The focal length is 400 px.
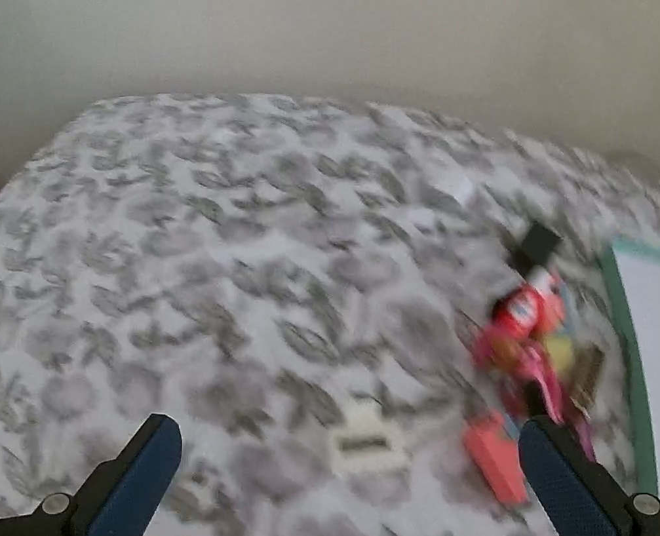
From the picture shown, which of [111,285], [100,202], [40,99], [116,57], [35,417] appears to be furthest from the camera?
[40,99]

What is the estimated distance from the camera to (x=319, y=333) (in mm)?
332

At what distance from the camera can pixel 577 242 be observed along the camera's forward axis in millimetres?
393

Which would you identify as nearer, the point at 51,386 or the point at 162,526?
the point at 162,526

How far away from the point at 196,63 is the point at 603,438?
77.6 cm

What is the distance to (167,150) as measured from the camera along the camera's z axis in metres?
0.53

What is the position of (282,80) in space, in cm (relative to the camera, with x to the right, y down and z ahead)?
(-8.0, -31.2, 61.6)

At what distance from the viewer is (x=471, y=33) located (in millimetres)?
480

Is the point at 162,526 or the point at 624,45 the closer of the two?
the point at 162,526

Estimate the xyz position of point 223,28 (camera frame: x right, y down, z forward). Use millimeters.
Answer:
(-179, -400, 568)

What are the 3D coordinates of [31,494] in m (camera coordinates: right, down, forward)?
(-0.260, 0.184, 0.232)

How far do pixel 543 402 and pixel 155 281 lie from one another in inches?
14.15

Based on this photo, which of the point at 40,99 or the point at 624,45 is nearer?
the point at 624,45

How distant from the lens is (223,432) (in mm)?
277

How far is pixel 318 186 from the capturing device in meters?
0.45

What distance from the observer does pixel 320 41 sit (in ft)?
1.81

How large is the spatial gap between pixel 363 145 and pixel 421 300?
0.807 feet

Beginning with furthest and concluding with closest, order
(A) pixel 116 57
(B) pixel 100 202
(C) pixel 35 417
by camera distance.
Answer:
(A) pixel 116 57 → (B) pixel 100 202 → (C) pixel 35 417

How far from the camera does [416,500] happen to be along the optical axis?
24.1 cm

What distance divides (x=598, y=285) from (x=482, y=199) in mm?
162

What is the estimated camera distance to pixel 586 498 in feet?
0.20

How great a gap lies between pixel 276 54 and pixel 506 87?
0.36m

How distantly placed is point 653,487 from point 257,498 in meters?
0.30
